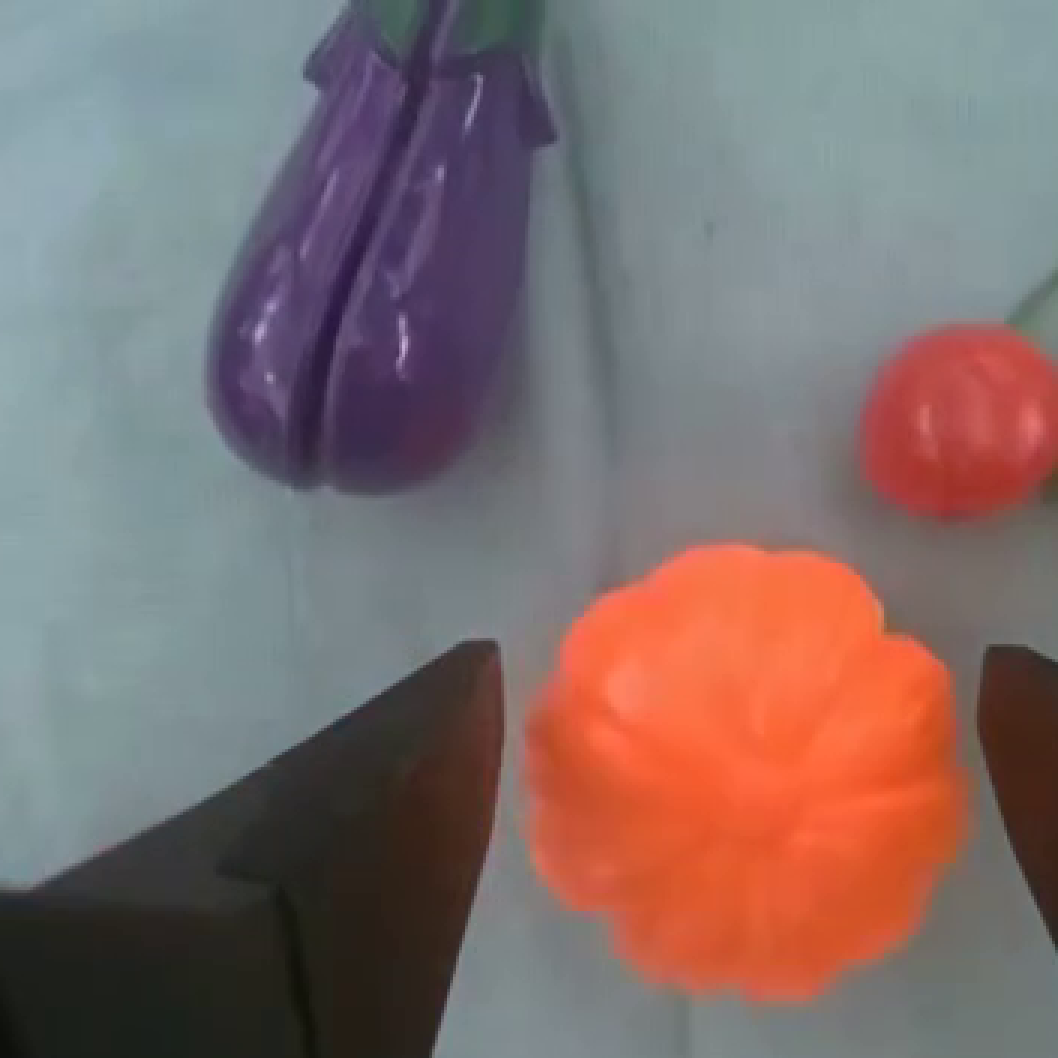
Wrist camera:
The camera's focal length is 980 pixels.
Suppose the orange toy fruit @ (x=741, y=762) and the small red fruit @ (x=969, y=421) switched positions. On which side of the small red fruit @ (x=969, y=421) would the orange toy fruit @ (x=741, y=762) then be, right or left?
Right
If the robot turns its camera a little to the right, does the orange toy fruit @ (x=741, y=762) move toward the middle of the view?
Yes
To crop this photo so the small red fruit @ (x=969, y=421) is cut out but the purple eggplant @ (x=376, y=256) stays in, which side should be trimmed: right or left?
Right
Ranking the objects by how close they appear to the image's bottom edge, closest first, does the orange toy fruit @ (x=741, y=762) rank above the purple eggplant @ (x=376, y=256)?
Yes
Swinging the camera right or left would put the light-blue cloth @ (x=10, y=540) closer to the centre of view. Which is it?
Left
